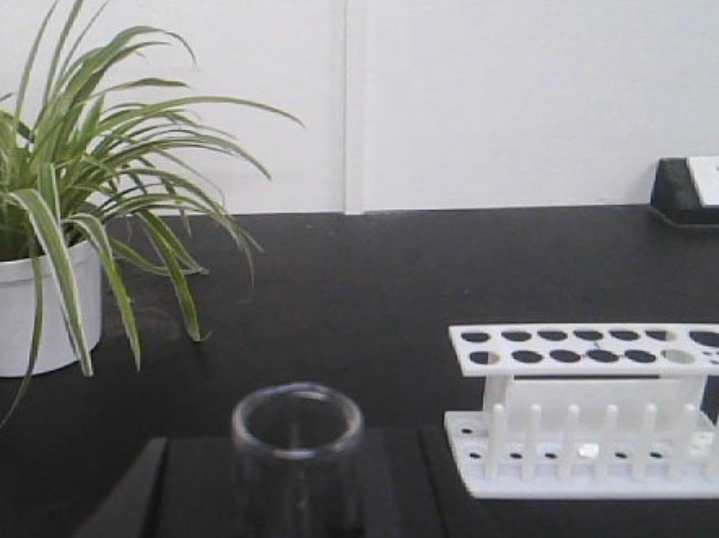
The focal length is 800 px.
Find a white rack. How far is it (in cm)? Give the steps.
Position in the image: (591, 415)
Edges: (606, 324), (606, 498)
Size in pixels = 498 - 324 = 174 px
Actual size: about 13.2 cm
Depth = focal length * actual size / size in pixels = 800 * 13.2 / 174 = 60.7 cm
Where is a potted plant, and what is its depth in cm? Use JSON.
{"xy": [38, 181], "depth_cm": 67.5}
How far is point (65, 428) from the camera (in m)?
0.696
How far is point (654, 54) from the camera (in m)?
1.072
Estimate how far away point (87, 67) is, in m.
0.821
